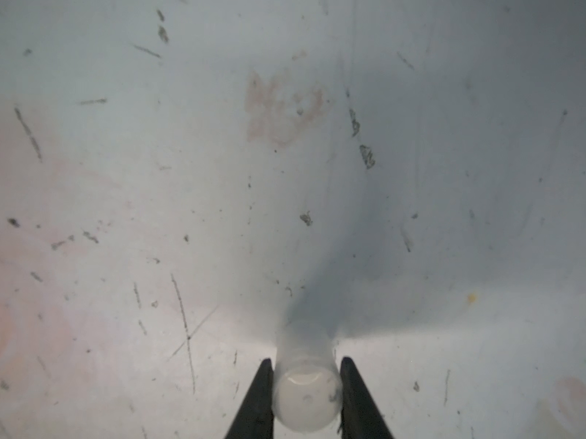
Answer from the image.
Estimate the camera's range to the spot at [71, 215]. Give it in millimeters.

~96 mm.

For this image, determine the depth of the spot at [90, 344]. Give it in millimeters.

~103 mm.

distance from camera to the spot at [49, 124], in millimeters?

~91 mm.

